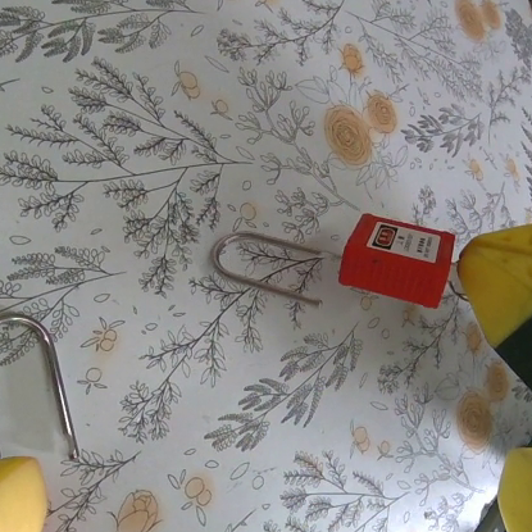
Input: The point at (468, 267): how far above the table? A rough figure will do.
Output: Relative to the table, the height of the point at (468, 267) is 3 inches.
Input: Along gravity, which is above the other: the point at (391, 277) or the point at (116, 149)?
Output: Of the point at (391, 277) and the point at (116, 149), the point at (391, 277) is higher.
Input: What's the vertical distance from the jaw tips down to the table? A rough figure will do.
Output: To bring its tips level with the table, the hand must descend 5 inches.
